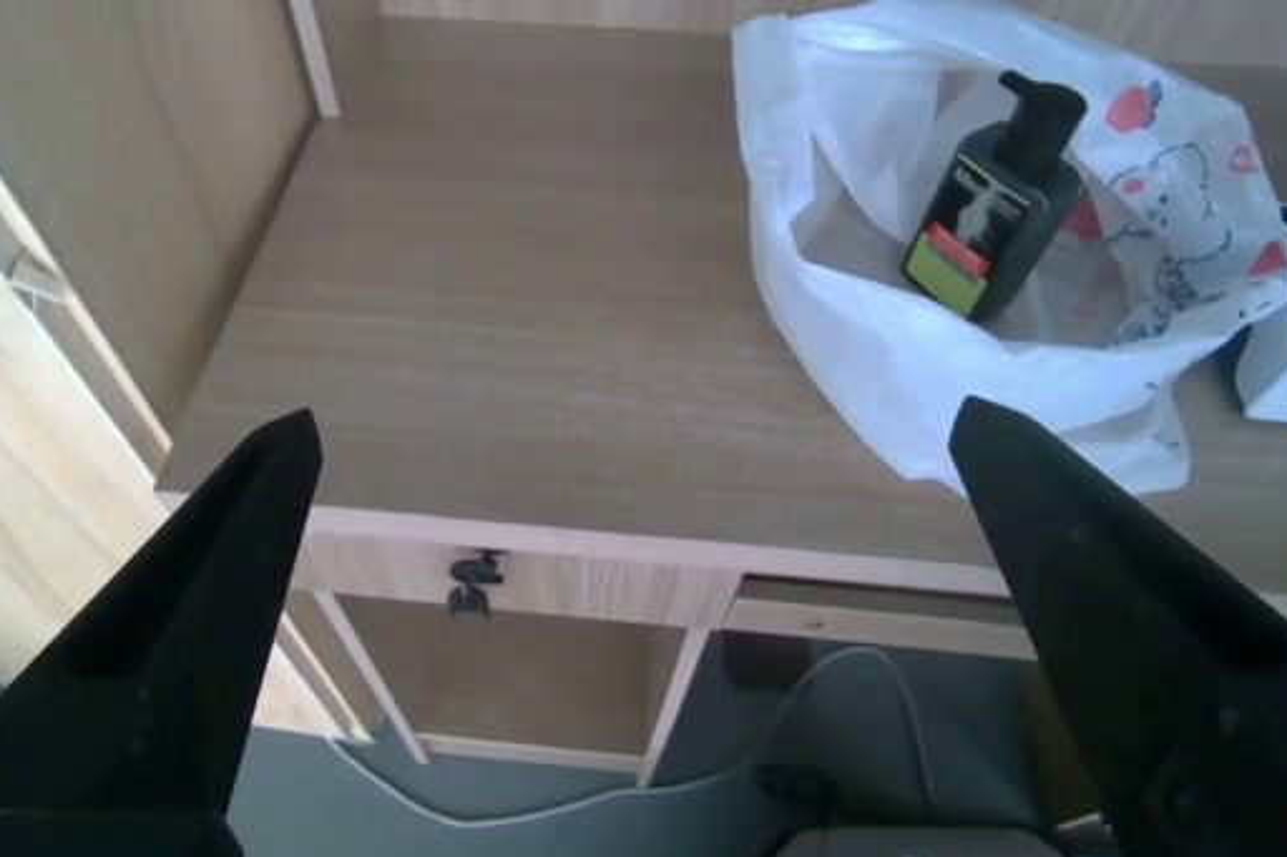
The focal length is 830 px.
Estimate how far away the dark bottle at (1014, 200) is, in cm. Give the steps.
True span ≈ 6.2 cm
Opposite edges: (952, 163), (1057, 226)
Apparent span = √((1057 − 952)² + (226 − 163)²) = 122 px
Distance from the camera = focal length × true span ÷ apparent span = 830 × 6.2 ÷ 122 = 42.2 cm
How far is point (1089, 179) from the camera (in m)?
0.491
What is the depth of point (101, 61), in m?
0.382
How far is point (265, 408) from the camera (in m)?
0.447
